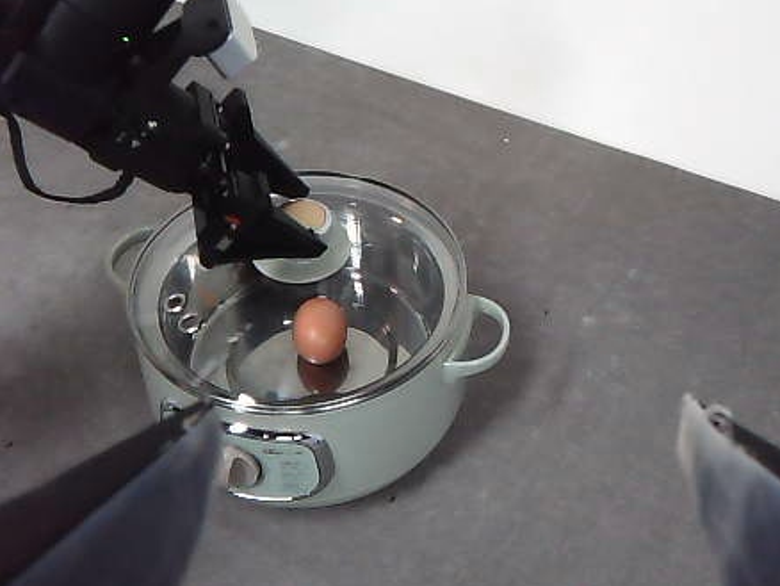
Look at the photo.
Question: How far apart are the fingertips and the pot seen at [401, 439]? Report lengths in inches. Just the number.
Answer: 17.2

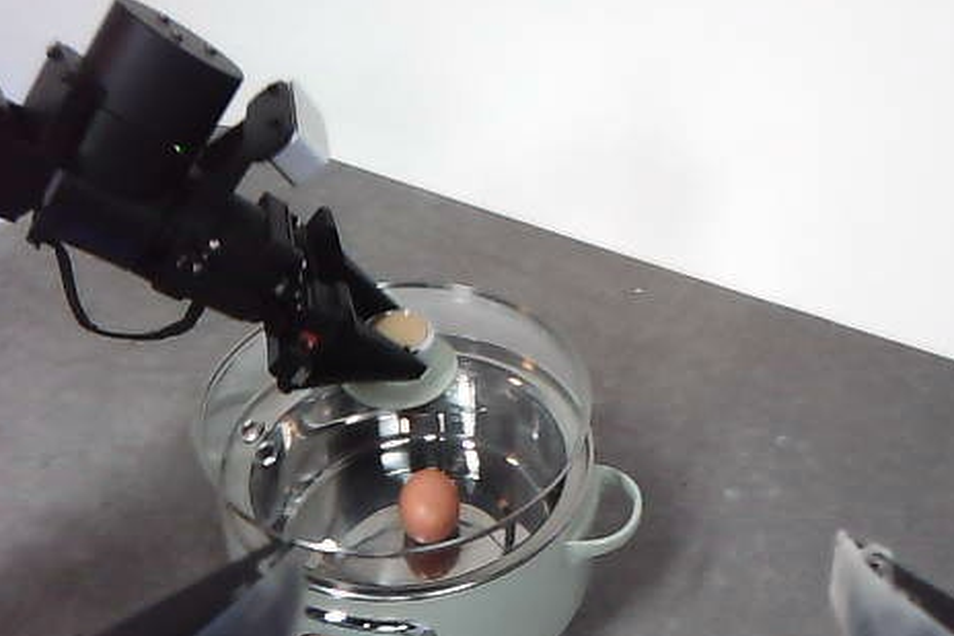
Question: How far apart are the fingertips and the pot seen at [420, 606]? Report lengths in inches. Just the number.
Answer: 16.1

